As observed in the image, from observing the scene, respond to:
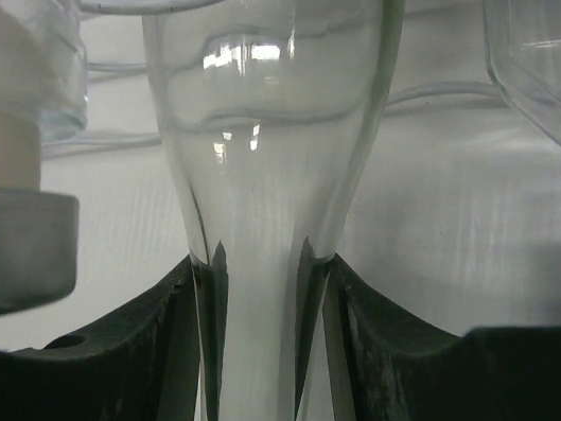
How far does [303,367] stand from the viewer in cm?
17.6

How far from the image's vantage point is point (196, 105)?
207 mm

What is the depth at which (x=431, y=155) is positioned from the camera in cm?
16.4

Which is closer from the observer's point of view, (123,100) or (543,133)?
(543,133)

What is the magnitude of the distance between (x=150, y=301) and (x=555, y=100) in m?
0.153

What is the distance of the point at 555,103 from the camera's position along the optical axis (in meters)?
0.149

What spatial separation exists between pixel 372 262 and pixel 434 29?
0.098m

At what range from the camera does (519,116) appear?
0.153 m

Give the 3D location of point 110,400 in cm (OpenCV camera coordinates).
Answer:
(-2.6, 3.0, 6.5)

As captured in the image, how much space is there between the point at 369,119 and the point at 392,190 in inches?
1.28

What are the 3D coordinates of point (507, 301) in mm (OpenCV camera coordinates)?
(82, 33, 149)

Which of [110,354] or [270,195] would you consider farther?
[270,195]

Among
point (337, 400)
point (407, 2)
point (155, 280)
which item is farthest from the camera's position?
point (155, 280)

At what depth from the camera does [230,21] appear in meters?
0.202

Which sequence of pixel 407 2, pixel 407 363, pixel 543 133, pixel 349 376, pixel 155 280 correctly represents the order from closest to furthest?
pixel 407 363 → pixel 349 376 → pixel 543 133 → pixel 407 2 → pixel 155 280

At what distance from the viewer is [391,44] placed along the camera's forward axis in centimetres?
17.5

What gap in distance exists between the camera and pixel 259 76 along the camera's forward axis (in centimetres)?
19.5

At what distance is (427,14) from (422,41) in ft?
0.038

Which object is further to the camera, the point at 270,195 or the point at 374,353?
the point at 270,195

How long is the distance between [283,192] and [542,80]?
4.30 inches

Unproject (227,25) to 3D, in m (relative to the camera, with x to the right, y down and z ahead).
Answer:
(-0.026, -0.091, 0.203)

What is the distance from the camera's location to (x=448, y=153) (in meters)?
0.162

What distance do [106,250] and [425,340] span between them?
192mm
